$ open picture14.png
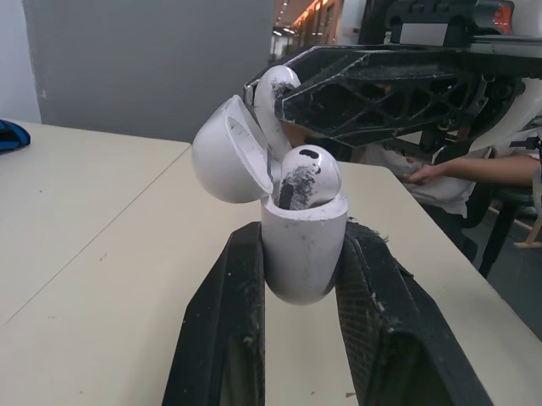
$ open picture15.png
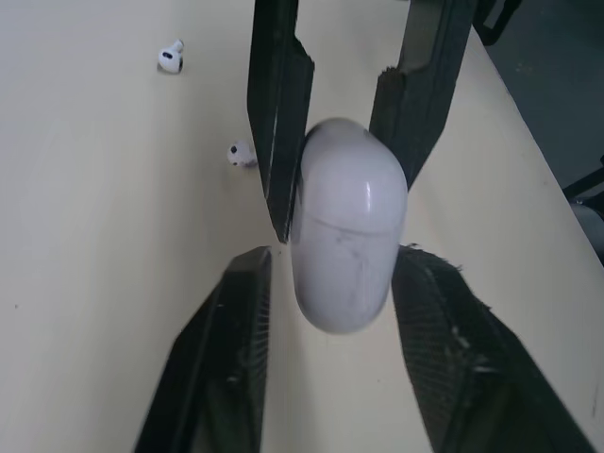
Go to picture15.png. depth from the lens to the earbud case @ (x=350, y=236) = 68 mm.
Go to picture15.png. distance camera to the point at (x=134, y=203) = 203 mm.
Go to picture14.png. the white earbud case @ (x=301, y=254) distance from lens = 74 mm.
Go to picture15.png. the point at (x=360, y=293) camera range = 71 mm.
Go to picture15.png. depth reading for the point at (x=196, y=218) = 201 mm.
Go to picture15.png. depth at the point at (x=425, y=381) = 72 mm.
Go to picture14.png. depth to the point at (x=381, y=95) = 98 mm.
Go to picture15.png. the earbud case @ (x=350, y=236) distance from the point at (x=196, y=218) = 149 mm.
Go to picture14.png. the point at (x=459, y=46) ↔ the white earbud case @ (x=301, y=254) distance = 92 mm.
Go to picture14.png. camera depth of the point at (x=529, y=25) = 113 mm.
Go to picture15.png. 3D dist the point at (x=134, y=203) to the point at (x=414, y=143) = 164 mm.
